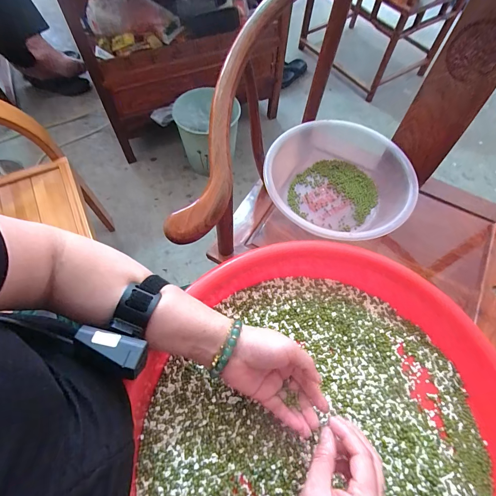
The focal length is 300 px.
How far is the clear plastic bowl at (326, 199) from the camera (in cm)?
65.4
